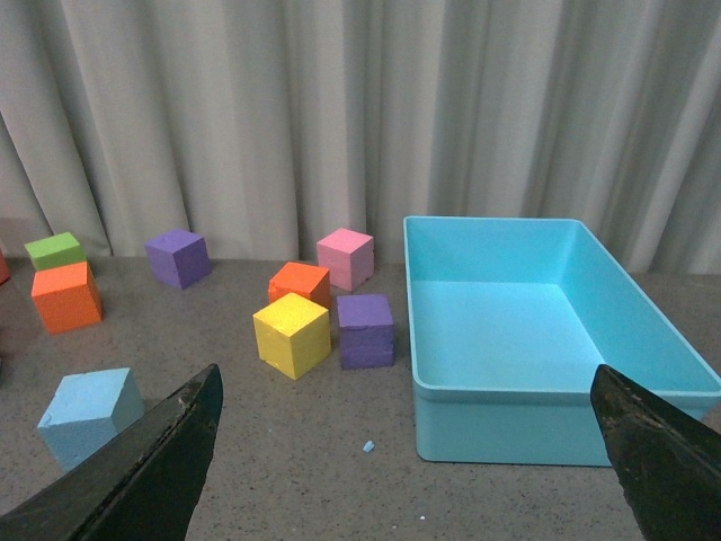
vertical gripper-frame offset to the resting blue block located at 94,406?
21.1 cm down
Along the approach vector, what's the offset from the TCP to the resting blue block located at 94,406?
19.1 cm
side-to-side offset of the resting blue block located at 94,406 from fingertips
23.2 cm to the left
